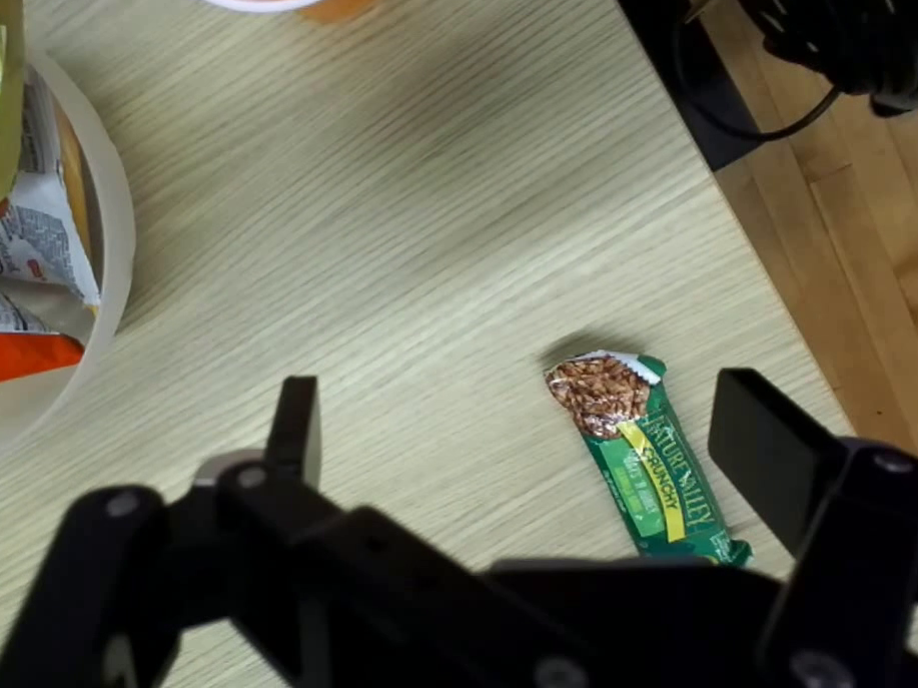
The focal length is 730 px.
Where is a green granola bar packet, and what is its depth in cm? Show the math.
Location: (606, 384)
Opposite edges: (609, 487), (688, 443)
Apparent span = sqrt((688 - 609)**2 + (487 - 443)**2) = 90 px
Actual span ~ 4.1 cm
Depth = focal length * actual span / apparent span = 730 * 4.1 / 90 = 33.3 cm
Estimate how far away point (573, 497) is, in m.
0.369
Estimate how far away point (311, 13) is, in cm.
31.5
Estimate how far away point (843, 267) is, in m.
1.006
